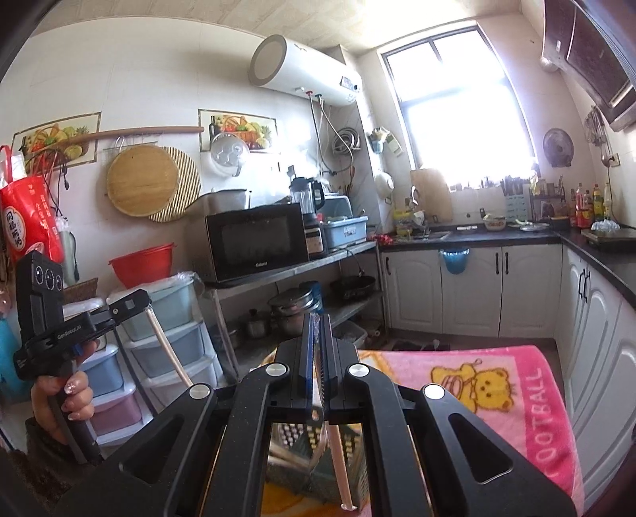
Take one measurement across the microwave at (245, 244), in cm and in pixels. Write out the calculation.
True span ≈ 24.9 cm
Opposite edges: (241, 210), (250, 274)
Span in pixels = √((250 - 241)² + (274 - 210)²) = 65 px
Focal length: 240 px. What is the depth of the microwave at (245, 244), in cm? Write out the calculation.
Distance = focal length · true span / span in pixels = 240 · 24.9 / 65 = 91.9 cm
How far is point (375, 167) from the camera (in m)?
1.863
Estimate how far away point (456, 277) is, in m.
1.314
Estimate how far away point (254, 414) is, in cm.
5.7
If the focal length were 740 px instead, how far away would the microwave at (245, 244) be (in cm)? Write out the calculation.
Distance = focal length · true span / span in pixels = 740 · 24.9 / 65 = 283.5 cm
